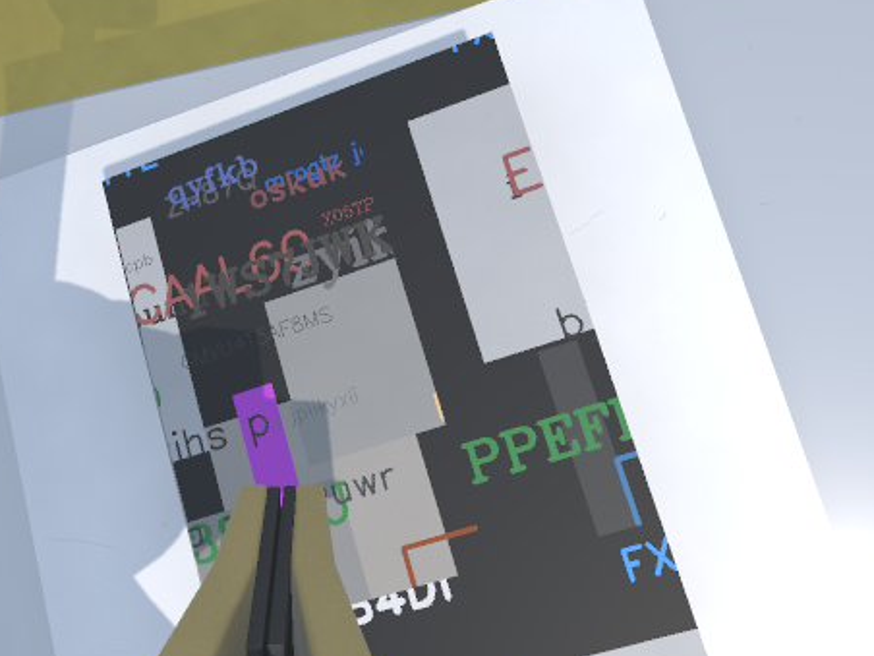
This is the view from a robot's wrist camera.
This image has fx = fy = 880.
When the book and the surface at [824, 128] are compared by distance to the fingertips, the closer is the book.
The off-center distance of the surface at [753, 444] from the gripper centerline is 12.2 cm to the right.
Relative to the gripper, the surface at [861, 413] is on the right.
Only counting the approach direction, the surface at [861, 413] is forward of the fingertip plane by 7.6 cm.
